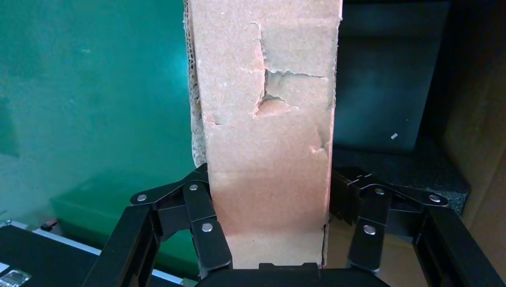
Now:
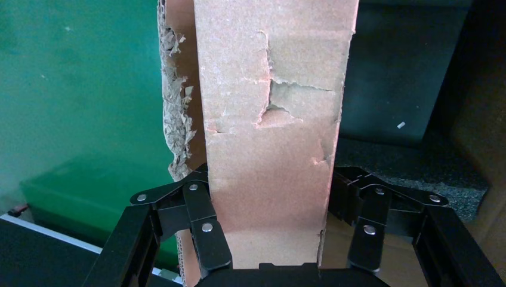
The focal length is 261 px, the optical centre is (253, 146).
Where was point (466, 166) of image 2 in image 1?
[452, 171]
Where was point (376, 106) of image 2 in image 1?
[370, 121]
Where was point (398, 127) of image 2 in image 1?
[391, 137]
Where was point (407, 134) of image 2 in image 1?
[400, 144]
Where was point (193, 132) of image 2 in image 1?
hidden
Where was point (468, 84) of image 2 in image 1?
[453, 96]
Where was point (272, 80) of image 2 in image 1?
moved
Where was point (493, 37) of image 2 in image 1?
[469, 56]
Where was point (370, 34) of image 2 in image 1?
[359, 59]
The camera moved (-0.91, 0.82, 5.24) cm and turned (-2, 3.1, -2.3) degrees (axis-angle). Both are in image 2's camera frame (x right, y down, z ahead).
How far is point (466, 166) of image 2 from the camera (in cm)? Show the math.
Match in image 1: (452, 171)
Lens distortion: small
Without the rotation = (452, 171) rotated by (2, -3.1, 2.3) degrees = (429, 168)
Parallax in x = 429 − 466 = -37 px
Pixels from centre = 429 − 253 = 176 px
Depth = (focal length × move right − pixels from centre × move ahead) ÷ parallax = (261 × (-0.91) − 176 × 5.24) ÷ (-37) = (-237.51 − 922.24) ÷ (-37) = -1159.75 ÷ (-37) = 31.3 cm
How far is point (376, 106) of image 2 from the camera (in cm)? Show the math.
Match in image 1: (370, 121)
Lens distortion: small
Without the rotation = (370, 121) rotated by (2, -3.1, 2.3) degrees = (355, 117)
Parallax in x = 355 − 376 = -21 px
Pixels from centre = 355 − 253 = 102 px
Depth = (focal length × move right − pixels from centre × move ahead) ÷ parallax = (261 × (-0.91) − 102 × 5.24) ÷ (-21) = (-237.51 − 534.48) ÷ (-21) = -771.99 ÷ (-21) = 36.8 cm
